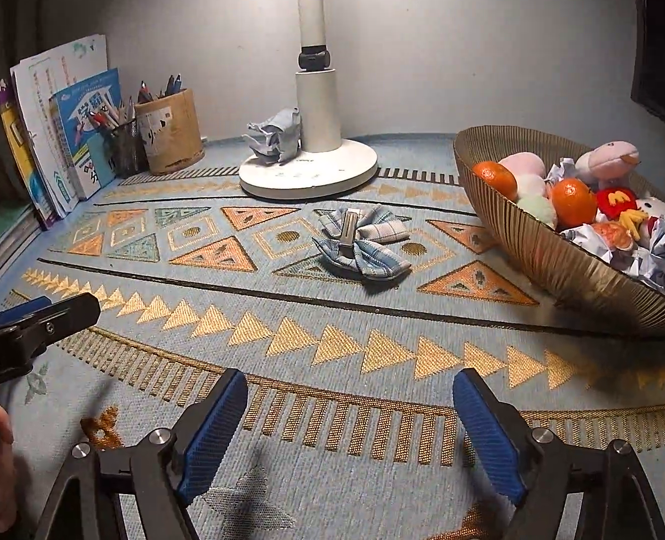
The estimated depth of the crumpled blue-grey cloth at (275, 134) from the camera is 30.9 centimetres.
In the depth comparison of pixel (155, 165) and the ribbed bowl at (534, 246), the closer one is the ribbed bowl at (534, 246).
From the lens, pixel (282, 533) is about 9.3 centimetres away.
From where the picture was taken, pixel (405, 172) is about 33.7 centimetres away.
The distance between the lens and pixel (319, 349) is 16.6 centimetres.
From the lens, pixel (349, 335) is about 17.2 centimetres away.
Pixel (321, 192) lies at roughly 28.7 centimetres from the camera.
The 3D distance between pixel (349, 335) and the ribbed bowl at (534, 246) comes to 11.3 centimetres.
